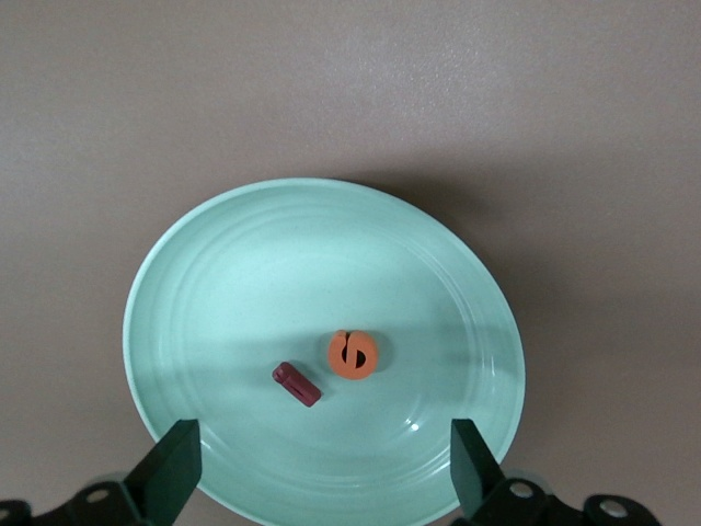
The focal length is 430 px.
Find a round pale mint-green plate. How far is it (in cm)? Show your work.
Position in the image: (278, 263)
Edge pixels: (124, 352), (521, 352)
Apparent size = 521 - 124 = 397 px
Actual size: about 19.2 cm
Depth = focal length * actual size / apparent size = 430 * 19.2 / 397 = 20.8 cm
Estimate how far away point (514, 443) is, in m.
0.229
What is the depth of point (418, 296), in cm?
20.7
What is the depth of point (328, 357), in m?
0.224
